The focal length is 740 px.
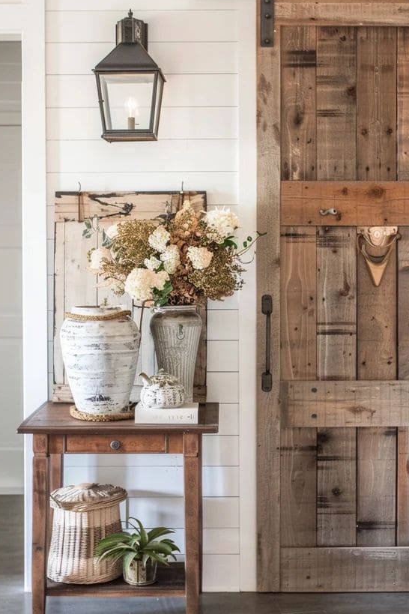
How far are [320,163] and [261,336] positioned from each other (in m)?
0.75

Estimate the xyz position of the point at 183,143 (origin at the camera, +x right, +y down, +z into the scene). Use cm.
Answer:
(-9, -67, 302)

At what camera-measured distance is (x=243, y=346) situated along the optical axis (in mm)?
3029

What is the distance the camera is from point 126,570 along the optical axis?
273 centimetres

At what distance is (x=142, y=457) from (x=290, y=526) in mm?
671

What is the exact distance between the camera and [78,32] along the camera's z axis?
9.87 feet

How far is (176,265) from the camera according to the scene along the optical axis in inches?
105

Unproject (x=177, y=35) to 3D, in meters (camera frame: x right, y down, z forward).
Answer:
(-0.11, -1.11, 3.00)

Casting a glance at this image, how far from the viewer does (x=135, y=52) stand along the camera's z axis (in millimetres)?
2815

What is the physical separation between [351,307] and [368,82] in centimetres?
92

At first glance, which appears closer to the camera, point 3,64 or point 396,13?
point 396,13

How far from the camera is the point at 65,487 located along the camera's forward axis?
9.68 ft

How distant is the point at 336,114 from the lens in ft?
9.85

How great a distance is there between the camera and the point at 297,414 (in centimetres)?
303

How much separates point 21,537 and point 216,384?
4.60 ft

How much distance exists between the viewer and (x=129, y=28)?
2.86 m

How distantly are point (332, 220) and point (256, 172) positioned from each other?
366 millimetres

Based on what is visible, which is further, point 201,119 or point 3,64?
point 3,64

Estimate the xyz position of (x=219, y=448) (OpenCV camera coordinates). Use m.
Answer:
(0.06, 0.58, 3.06)

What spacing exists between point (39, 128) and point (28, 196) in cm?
28
